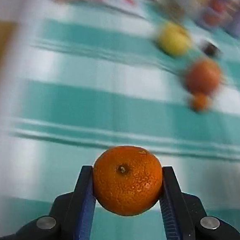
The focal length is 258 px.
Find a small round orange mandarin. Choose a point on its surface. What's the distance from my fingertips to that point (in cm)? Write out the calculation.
Where the fingertips would meet: pixel (125, 175), depth ≈ 13.1 cm
Small round orange mandarin: pixel (127, 180), depth ≈ 10.3 cm
Ahead = object depth − fingertip depth = 10.3 − 13.1 = -2.8 cm
Right of the fingertips ≈ 0.1 cm
Down from the fingertips ≈ -0.5 cm
Straight-line distance = √(ahead² + right² + down²) = √((-2.8)² + 0.1² + (-0.5)²) = 2.8 cm
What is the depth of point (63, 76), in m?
0.383
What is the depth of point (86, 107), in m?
0.355
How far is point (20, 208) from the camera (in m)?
0.239
